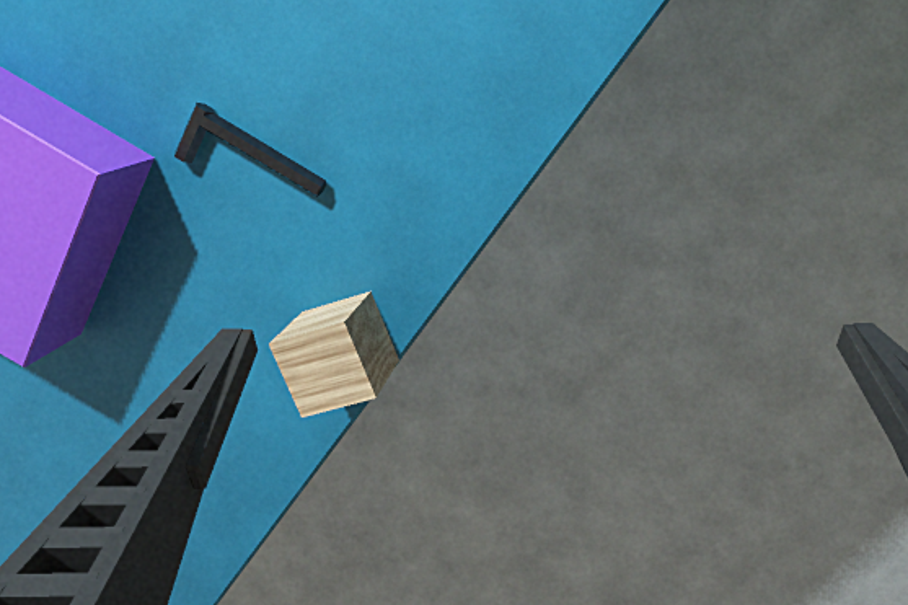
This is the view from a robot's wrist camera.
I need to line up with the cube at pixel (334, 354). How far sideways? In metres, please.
left: 0.079 metres
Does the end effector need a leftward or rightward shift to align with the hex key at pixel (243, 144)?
left
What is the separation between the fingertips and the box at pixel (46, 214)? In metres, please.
0.271 metres
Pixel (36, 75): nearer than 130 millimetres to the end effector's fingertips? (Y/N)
N
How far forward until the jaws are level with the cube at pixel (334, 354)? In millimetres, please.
130 millimetres
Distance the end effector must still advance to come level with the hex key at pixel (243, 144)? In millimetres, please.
191 millimetres
